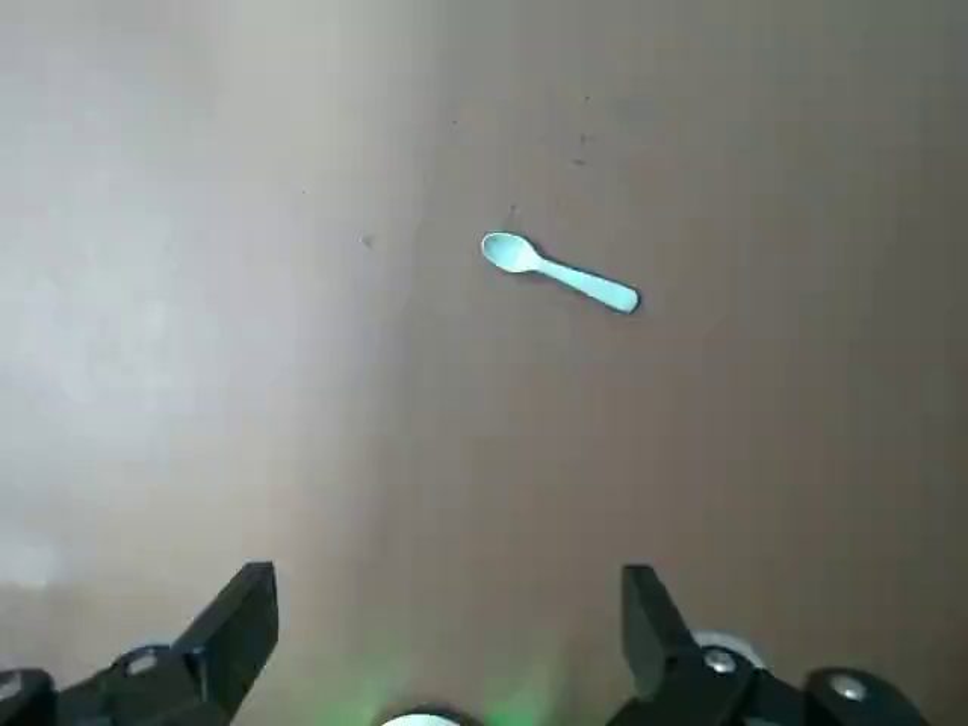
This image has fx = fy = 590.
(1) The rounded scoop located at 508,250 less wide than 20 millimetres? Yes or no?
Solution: No
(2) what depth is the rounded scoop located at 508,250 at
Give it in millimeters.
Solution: 554 millimetres
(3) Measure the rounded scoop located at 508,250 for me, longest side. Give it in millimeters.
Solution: 50 millimetres
